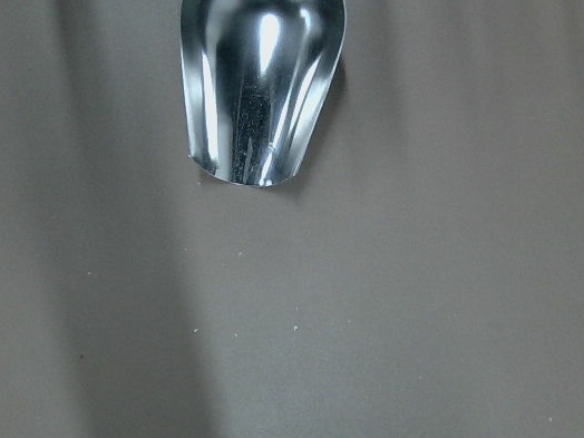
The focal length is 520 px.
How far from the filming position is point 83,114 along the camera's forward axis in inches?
13.17

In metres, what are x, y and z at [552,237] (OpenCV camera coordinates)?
(0.175, 0.013, 0.349)

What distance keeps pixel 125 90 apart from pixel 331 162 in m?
0.142

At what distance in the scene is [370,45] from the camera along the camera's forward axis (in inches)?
13.25

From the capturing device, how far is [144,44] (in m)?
0.333

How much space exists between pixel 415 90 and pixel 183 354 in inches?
9.23

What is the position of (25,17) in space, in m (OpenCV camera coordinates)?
(-0.172, -0.130, 0.329)

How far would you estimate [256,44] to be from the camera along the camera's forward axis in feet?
1.012

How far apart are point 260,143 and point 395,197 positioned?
0.319 ft

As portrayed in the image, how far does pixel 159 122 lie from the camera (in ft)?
1.104

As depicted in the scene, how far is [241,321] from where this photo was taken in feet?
1.141

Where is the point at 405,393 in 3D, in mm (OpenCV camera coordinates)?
(78, 120, 355)

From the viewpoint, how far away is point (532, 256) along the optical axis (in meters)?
0.350

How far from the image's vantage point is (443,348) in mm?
353

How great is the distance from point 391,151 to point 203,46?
13.7 cm

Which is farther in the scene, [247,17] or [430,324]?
[430,324]

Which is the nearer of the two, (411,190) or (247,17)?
(247,17)

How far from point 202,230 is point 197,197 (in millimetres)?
22

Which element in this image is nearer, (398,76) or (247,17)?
(247,17)

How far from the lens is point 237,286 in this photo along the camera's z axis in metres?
0.346

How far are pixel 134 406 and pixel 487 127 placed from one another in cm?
30.2
